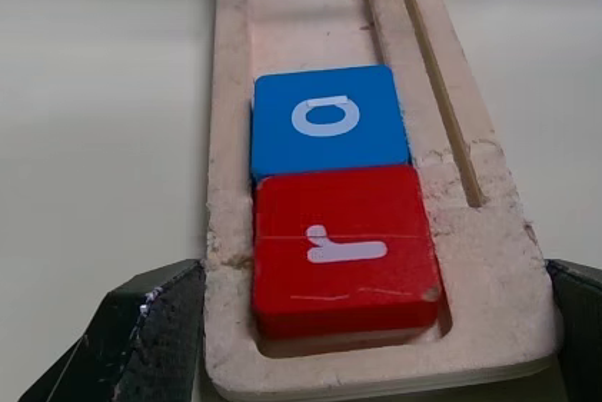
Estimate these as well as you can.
the red block near (343, 265) est. width (centimeters): 3
nearer to lens (the blue block near (325, 120) / the red block near (343, 265)): red block
